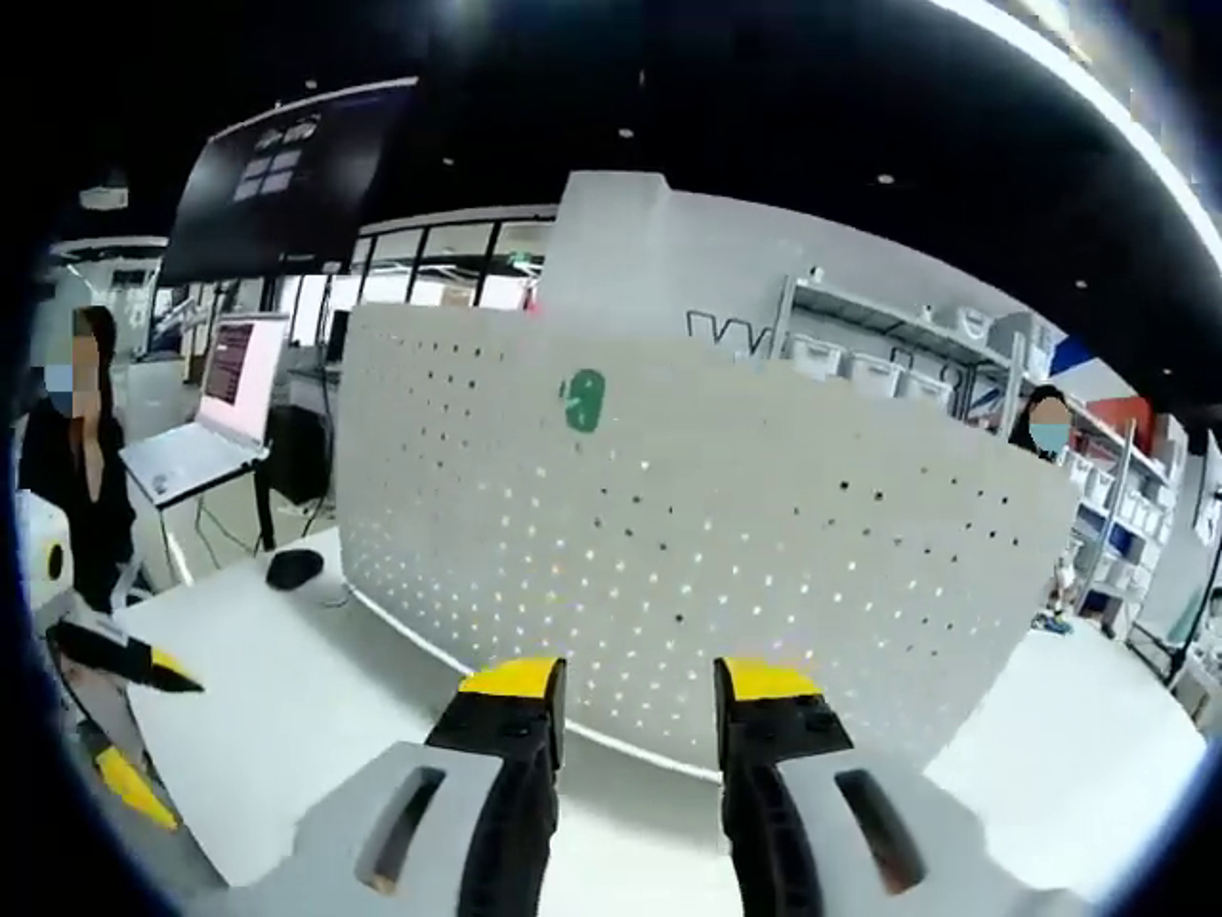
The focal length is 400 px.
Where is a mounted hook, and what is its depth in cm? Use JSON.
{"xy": [581, 398], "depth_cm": 27.2}
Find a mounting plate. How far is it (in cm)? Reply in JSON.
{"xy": [764, 554], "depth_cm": 25.1}
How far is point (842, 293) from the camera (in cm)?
180.0
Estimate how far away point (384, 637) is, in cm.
37.5
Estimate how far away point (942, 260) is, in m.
1.939
